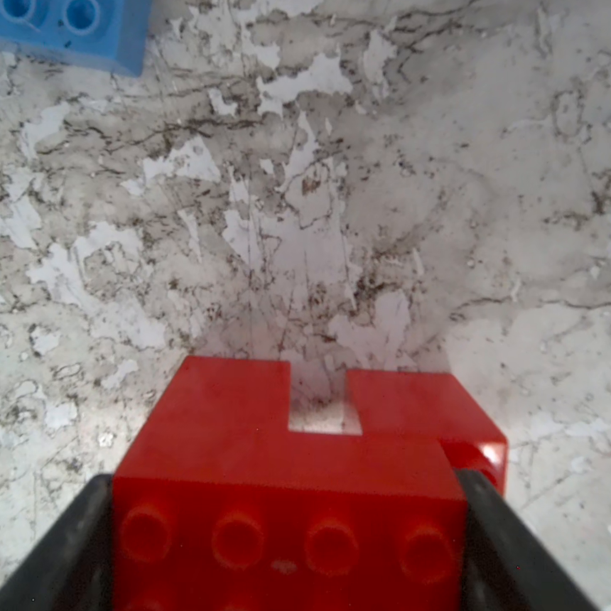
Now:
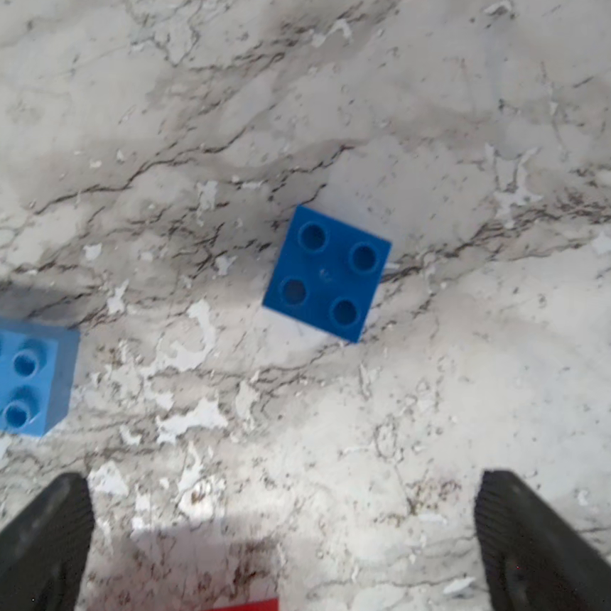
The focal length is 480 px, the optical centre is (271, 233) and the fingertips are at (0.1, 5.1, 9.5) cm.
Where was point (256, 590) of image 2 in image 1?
[383, 306]
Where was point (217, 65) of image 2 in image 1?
out of view
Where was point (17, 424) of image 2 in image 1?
[83, 24]
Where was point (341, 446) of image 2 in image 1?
[505, 120]
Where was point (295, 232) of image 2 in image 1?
out of view
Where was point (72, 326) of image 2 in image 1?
out of view
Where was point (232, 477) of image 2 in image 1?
[357, 159]
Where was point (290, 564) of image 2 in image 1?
[429, 275]
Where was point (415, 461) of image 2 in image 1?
[606, 142]
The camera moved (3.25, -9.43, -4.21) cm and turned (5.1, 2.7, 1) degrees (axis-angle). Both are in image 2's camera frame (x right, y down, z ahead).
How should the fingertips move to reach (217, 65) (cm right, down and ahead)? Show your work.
Match in image 1: out of view, so can't triangulate
Depth by eye ≈ 18.4 cm
Right of the camera ≈ -2.1 cm
Down from the camera ≈ -6.0 cm
From the fingertips = (right, down, depth) − fingertips = (-2.1, -6.0, 18.4) − (0.1, 5.1, 9.5) = (-2.2, -11.1, 8.9) cm
If I closed now, would that point be between the fingertips? no
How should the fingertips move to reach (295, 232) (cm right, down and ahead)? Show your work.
Match in image 1: out of view, so can't triangulate
Depth by eye ≈ 14.4 cm
Right of the camera = (x − centre x) × depth ÷ focal length = (295 − 271) × 14.4 ÷ 480 = 0.7 cm
Down from the camera = (y − centre y) × depth ÷ focal length = (232 − 233) × 14.4 ÷ 480 = 0.0 cm
From the fingertips = (right, down, depth) − fingertips = (0.7, 0.0, 14.4) − (0.1, 5.1, 9.5) = (0.6, -5.1, 4.9) cm
If I closed now, would that point be between the fingertips? no
